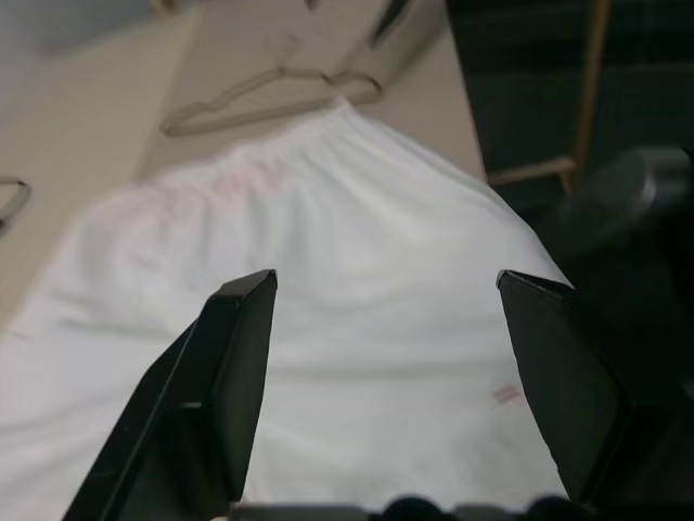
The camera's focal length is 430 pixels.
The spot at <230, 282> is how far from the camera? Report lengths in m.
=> 0.091m
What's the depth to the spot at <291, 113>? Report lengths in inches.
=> 17.2in
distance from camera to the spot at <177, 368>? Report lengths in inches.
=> 2.6in
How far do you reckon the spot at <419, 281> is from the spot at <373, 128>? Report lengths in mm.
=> 160mm
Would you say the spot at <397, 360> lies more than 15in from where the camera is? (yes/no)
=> no
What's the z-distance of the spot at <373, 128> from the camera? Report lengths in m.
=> 0.386m
